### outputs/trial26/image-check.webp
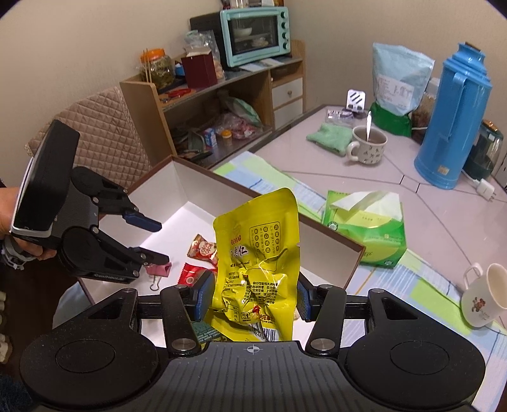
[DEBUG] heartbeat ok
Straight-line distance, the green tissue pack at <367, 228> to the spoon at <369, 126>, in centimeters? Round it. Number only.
33

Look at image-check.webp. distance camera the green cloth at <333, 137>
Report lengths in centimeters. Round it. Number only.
56

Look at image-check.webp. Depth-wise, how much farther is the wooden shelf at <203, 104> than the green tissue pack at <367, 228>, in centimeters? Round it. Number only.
95

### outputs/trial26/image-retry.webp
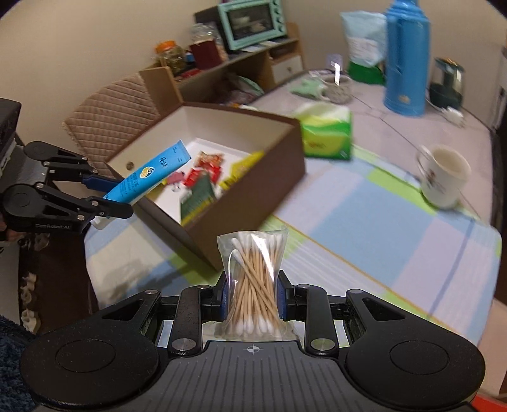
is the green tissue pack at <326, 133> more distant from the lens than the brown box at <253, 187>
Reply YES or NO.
YES

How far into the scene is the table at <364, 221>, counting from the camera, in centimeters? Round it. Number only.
35

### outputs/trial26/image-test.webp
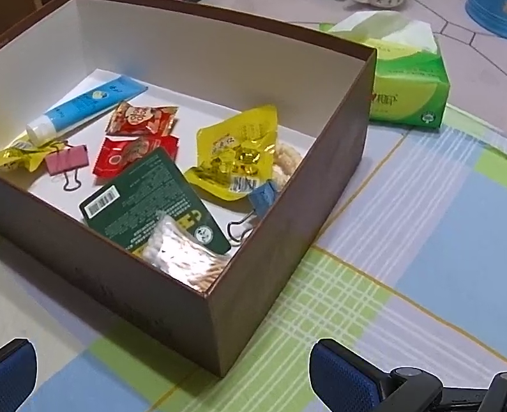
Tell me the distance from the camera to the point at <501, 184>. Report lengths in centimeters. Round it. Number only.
43

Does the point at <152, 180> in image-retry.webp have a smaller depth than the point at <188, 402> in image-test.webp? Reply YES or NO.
YES

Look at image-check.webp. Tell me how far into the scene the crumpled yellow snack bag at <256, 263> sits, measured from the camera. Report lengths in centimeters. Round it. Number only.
12

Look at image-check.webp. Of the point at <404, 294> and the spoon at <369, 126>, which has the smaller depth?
point at <404, 294>

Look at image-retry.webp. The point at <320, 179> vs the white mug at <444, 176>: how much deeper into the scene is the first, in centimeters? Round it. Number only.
14

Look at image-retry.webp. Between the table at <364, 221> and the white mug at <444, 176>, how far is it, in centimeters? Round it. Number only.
16

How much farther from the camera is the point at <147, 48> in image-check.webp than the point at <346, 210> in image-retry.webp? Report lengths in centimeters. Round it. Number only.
47

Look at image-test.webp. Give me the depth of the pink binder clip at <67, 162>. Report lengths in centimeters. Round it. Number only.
45

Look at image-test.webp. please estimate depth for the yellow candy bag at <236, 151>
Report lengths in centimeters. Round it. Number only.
42

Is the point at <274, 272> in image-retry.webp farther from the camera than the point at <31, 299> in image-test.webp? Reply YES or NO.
NO

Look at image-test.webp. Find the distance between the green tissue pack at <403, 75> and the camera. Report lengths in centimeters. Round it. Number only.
44

